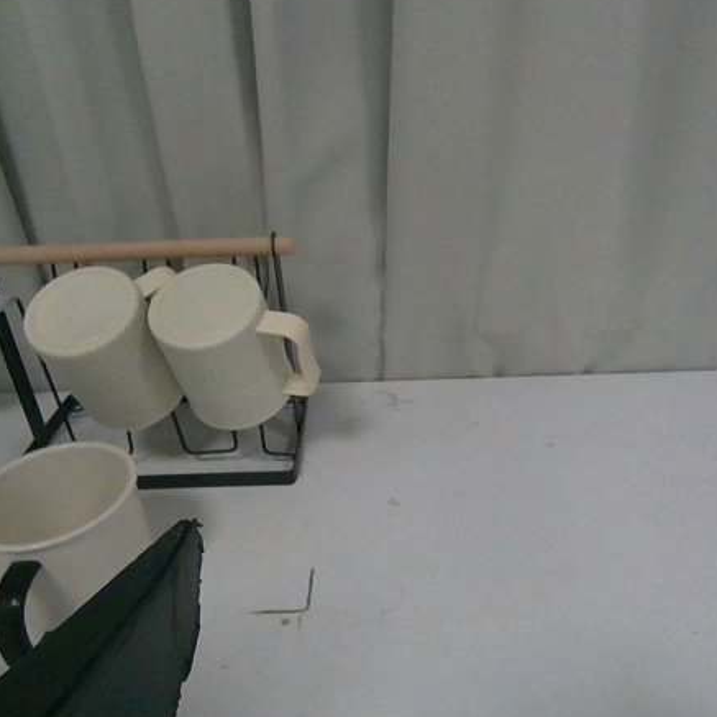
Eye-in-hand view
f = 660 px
Moving the cup toward the small white mug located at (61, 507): is that a move to the left or to the right in this view?

left

is a 40 mm opening between the fingers wide enough for the cup?

No.

